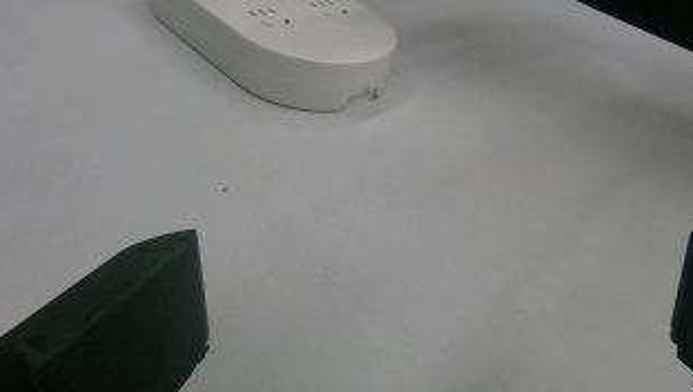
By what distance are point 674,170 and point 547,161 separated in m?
0.10

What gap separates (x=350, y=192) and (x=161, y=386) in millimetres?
151

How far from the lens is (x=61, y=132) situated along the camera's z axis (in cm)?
22.2

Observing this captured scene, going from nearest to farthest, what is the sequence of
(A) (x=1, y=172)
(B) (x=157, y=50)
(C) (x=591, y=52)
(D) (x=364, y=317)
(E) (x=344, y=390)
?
(E) (x=344, y=390) < (D) (x=364, y=317) < (A) (x=1, y=172) < (B) (x=157, y=50) < (C) (x=591, y=52)

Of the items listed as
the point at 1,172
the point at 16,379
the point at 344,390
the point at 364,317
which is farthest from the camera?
the point at 1,172

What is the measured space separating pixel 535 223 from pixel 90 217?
191 mm

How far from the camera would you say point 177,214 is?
0.642 feet

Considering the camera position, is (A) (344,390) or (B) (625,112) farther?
(B) (625,112)

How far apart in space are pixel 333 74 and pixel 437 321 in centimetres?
13.9

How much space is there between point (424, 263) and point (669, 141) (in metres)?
0.24

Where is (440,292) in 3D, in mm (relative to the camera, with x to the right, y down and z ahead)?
(37, 38, 186)

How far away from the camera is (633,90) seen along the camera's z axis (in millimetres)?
373

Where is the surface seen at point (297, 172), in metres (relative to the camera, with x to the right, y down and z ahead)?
(-0.022, -0.011, 0.226)

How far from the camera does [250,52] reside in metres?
0.25

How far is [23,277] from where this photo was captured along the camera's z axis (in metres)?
0.17

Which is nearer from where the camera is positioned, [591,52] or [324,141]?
[324,141]

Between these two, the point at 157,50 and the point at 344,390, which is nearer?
the point at 344,390

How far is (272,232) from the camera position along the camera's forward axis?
19.7cm

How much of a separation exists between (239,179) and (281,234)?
3.7 centimetres

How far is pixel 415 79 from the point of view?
31.7 cm

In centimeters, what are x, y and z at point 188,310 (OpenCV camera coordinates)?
(-2.6, 1.9, 8.3)

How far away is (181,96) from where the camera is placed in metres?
0.26

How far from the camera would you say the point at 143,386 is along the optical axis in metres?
0.07
